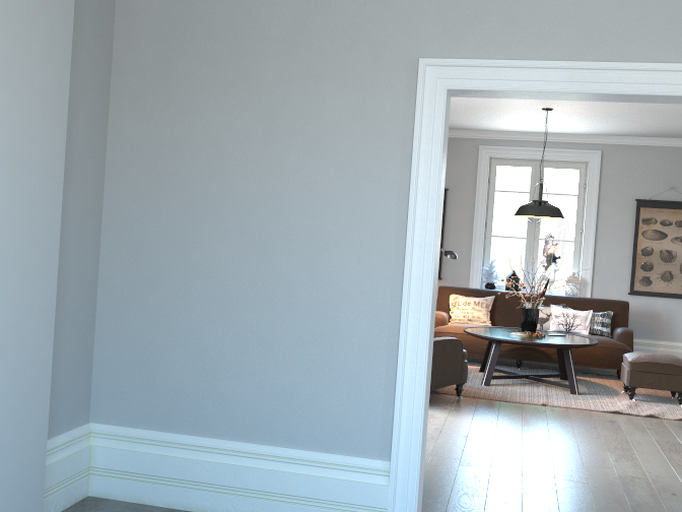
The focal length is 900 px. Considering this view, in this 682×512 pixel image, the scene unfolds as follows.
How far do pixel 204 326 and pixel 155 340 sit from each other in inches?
10.5

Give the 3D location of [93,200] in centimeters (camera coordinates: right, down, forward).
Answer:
(-121, -27, 434)

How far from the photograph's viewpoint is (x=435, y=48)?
13.5 feet

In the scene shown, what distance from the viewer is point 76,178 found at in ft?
13.6

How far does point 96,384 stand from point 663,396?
20.3ft

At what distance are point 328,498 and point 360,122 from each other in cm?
175

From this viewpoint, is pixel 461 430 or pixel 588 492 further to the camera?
pixel 461 430

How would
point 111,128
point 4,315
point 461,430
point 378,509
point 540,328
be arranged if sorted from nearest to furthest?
point 4,315, point 378,509, point 111,128, point 461,430, point 540,328

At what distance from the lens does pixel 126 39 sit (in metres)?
4.40

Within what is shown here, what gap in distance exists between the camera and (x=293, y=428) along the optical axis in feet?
14.0

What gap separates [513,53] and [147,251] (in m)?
1.96

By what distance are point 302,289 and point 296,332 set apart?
0.21m

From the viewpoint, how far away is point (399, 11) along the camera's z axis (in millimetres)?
4136

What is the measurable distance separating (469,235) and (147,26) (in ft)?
24.2

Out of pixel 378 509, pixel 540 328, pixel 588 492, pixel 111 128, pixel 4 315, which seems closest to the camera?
pixel 4 315

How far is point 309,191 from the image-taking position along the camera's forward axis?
423cm

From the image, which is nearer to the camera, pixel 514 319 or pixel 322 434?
pixel 322 434

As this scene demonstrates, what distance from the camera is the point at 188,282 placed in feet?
14.3

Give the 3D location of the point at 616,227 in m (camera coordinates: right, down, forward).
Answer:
(3.28, -0.35, 10.91)

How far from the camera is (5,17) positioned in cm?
301

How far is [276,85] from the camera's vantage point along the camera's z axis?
425cm

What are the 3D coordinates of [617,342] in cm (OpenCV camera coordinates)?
(293, 92, 973)

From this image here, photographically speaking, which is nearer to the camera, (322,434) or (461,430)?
(322,434)
